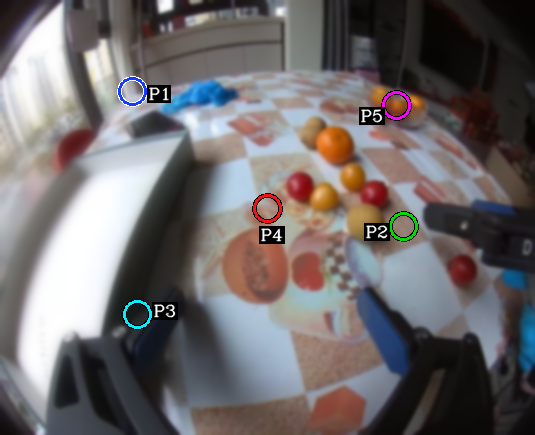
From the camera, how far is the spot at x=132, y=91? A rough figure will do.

Roughly 41 inches from the viewpoint.

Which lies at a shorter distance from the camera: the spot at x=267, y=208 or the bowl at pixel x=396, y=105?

The spot at x=267, y=208 is the nearer one.

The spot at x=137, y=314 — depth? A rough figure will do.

Roughly 4 inches from the viewpoint.

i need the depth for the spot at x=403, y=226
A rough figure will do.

6 inches.

